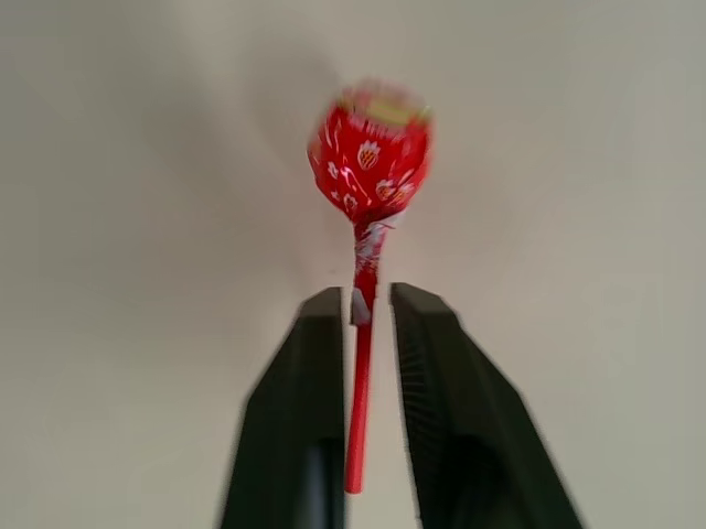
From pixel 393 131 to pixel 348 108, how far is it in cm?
1.1

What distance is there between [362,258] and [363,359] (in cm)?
2.5

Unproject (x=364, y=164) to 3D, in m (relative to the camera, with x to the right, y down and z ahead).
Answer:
(0.004, -0.020, 0.091)

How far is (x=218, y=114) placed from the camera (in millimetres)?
111

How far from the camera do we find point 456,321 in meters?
0.076

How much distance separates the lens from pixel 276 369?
70 mm

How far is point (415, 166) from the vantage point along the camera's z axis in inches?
3.63

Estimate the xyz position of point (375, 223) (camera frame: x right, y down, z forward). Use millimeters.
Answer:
(6, -8, 96)

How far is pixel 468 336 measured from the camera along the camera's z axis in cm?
7.4

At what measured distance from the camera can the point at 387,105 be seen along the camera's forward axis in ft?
0.299

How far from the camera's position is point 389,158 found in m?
0.090

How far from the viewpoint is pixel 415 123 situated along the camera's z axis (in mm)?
91

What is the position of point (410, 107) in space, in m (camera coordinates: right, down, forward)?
(0.014, -0.033, 0.093)

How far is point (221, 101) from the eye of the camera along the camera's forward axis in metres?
0.111
